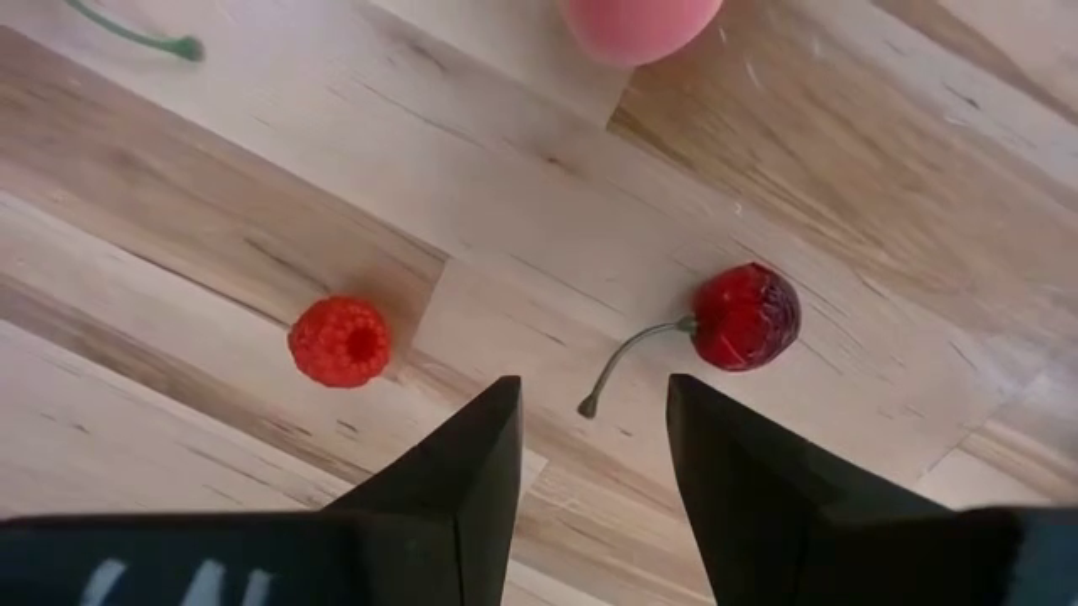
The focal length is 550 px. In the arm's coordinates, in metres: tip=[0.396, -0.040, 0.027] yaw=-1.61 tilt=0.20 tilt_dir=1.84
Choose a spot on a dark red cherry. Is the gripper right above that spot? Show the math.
Dark red cherry: pixel (741, 317)
Going straight down, the gripper lands at: (616, 324)
Gap right in the image ≈ 0.028 m
Gap up in the image ≈ 0.010 m
Image right, in the arm's axes = (cos(yaw), sin(yaw)) = (cos(-1.61), sin(-1.61)) = (-0.039, -0.999)
Image up, in the arm's axes = (-sin(yaw), cos(yaw)) = (0.999, -0.039)
Move = gap right · image right + gap up · image up = 0.028 · (-0.039, -0.999) + 0.010 · (0.999, -0.039) = (0.009, -0.028) m
Goal = tip + move = (0.396, -0.040) + (0.009, -0.028) = (0.405, -0.068) m
Distance to move = √(0.009² + (-0.028)²) = 0.029 m
Lined up (within 0.02 m)? 0.029 ≥ 0.02, so no
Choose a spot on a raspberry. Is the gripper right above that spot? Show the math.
Raspberry: pixel (341, 342)
Going straight down, the gripper lands at: (616, 324)
Gap right in the image ≈ -0.063 m
Gap up in the image ≈ 0.001 m
Image right, in the arm's axes = (cos(yaw), sin(yaw)) = (cos(-1.61), sin(-1.61)) = (-0.039, -0.999)
Image up, in the arm's axes = (-sin(yaw), cos(yaw)) = (0.999, -0.039)
Move = gap right · image right + gap up · image up = -0.063 · (-0.039, -0.999) + 0.001 · (0.999, -0.039) = (0.003, 0.063) m
Goal = tip + move = (0.396, -0.040) + (0.003, 0.063) = (0.399, 0.023) m
Distance to move = √(0.003² + 0.063²) = 0.063 m
Lined up (within 0.02 m)? 0.063 ≥ 0.02, so no
